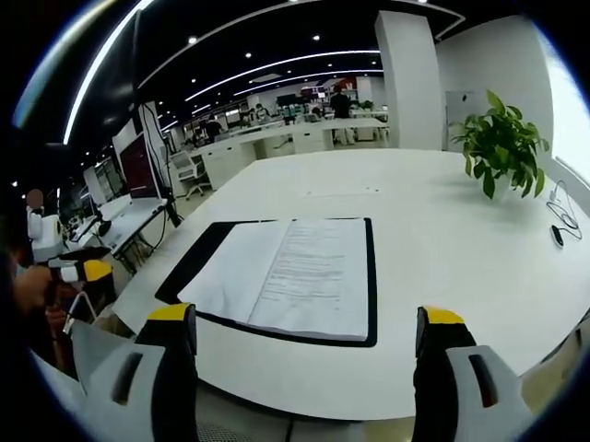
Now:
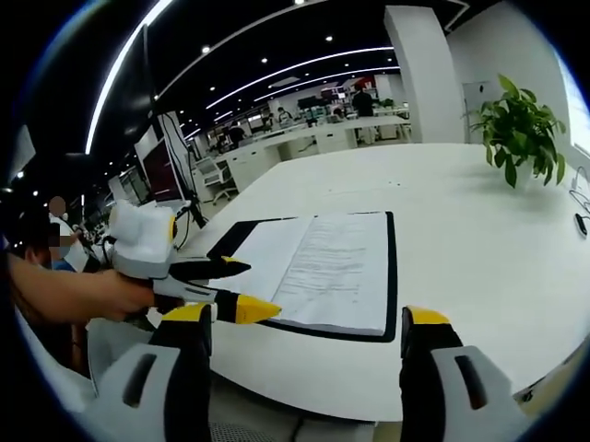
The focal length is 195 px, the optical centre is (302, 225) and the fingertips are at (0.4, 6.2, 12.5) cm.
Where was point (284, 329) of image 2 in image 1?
[268, 335]
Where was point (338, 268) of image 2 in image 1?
[318, 275]
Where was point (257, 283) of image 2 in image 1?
[238, 288]
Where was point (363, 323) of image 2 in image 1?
[345, 329]
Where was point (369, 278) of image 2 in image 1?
[349, 285]
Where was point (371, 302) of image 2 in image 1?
[352, 309]
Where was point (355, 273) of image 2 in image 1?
[335, 280]
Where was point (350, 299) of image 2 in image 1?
[332, 306]
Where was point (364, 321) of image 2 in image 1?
[346, 328]
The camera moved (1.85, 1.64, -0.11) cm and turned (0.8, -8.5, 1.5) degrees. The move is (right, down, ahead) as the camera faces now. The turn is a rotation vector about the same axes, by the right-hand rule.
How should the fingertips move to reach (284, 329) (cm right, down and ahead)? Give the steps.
Match in image 1: (268, 335)
Lens distortion: too large to triangulate
Estimated depth ~ 26.9 cm
Right of the camera ~ -2.8 cm
Down from the camera ~ 15.9 cm
From the fingertips = (right, down, depth) - fingertips = (-2.8, 15.9, 26.9) - (0.4, 6.2, 12.5) = (-3.2, 9.7, 14.4) cm
Between the fingers? no
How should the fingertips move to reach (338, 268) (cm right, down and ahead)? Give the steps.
Match in image 1: (318, 275)
Lens distortion: too large to triangulate
Estimated depth ~ 33.3 cm
Right of the camera ~ 6.3 cm
Down from the camera ~ 7.5 cm
From the fingertips = (right, down, depth) - fingertips = (6.3, 7.5, 33.3) - (0.4, 6.2, 12.5) = (5.9, 1.3, 20.8) cm
Between the fingers? no
